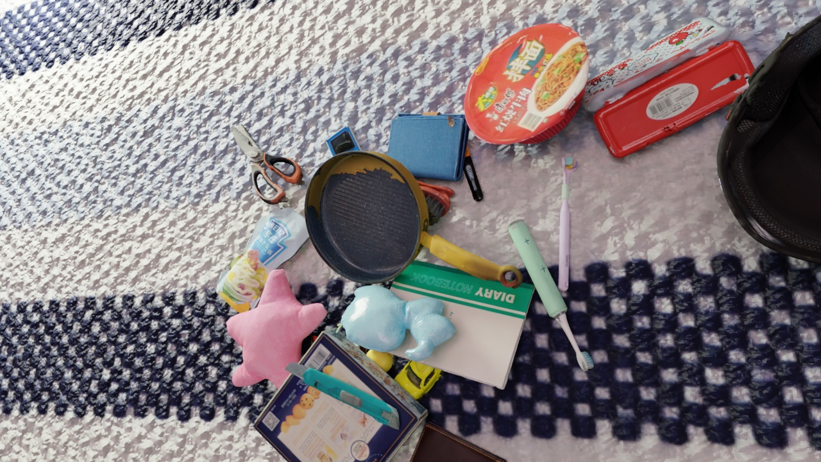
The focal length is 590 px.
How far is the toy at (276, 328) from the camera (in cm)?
91.9
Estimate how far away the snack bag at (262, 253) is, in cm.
99.3
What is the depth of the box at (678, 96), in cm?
78.9
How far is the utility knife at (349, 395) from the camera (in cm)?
79.2
